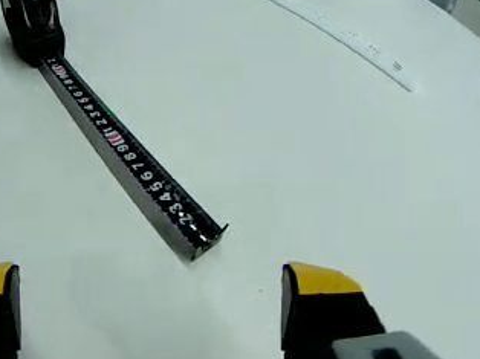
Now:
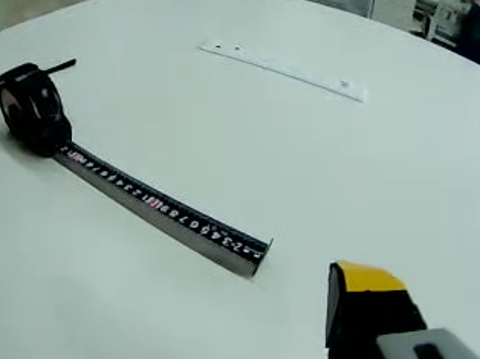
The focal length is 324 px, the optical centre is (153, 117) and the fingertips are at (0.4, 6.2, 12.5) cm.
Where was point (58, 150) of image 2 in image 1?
[45, 61]
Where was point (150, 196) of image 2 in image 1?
[114, 129]
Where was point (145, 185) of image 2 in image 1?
[113, 115]
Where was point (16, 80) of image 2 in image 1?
out of view
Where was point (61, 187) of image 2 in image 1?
[36, 101]
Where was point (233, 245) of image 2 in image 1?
[181, 216]
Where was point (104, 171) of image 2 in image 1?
[79, 92]
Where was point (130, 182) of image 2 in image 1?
[100, 109]
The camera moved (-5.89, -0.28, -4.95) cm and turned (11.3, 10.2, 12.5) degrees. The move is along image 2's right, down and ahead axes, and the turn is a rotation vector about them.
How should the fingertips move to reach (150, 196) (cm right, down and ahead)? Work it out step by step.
Match in image 1: (114, 129)
Lens distortion: small
Corrected for the turn = (114, 129) rotated by (-11.3, -10.2, -12.5) degrees = (63, 211)
Parallax in x = 63 - 150 = -87 px
Pixels from centre = 63 - 153 = -90 px
Depth = (focal length · move right - pixels from centre · move ahead) / parallax = (324 · (-5.89) - (-90) · (-4.95)) / (-87) = (-1908.36 - 445.5) / (-87) = -2353.86 / (-87) = 27.1 cm
Right of the camera ≈ -0.3 cm
Down from the camera ≈ 6.8 cm
From the fingertips = (right, down, depth) - fingertips = (-0.3, 6.8, 27.1) - (0.4, 6.2, 12.5) = (-0.7, 0.6, 14.6) cm
Between the fingers? no
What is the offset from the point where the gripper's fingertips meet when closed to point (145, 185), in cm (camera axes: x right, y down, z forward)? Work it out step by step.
Match in image 1: (113, 115)
Lens distortion: small
Corrected for the turn = (113, 115) rotated by (-11.3, -10.2, -12.5) degrees = (59, 196)
Parallax in x = 59 - 145 = -86 px
Pixels from centre = 59 - 153 = -94 px
Depth = (focal length · move right - pixels from centre · move ahead) / parallax = (324 · (-5.89) - (-94) · (-4.95)) / (-86) = (-1908.36 - 465.3) / (-86) = -2373.66 / (-86) = 27.6 cm
Right of the camera ≈ -0.7 cm
Down from the camera ≈ 6.0 cm
From the fingertips = (right, down, depth) - fingertips = (-0.7, 6.0, 27.6) - (0.4, 6.2, 12.5) = (-1.1, -0.2, 15.1) cm
Between the fingers? no
